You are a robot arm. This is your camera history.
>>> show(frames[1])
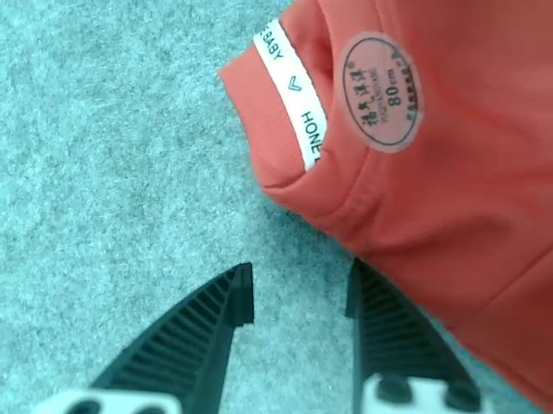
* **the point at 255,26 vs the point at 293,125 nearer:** the point at 293,125
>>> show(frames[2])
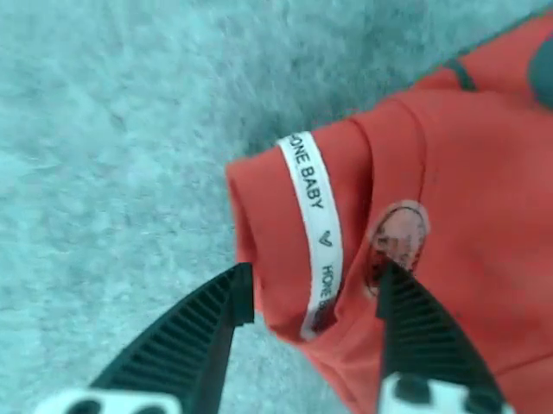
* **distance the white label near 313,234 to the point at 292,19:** 7.9 centimetres
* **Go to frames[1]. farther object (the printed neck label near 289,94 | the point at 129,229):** the point at 129,229
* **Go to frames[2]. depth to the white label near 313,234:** 12.5 centimetres
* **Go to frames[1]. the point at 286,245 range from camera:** 15.0 centimetres
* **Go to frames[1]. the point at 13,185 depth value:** 18.4 centimetres
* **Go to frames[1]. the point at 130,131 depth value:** 16.9 centimetres
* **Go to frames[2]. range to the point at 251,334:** 16.1 centimetres
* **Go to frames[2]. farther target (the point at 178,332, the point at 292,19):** the point at 292,19
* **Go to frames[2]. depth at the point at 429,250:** 12.5 centimetres
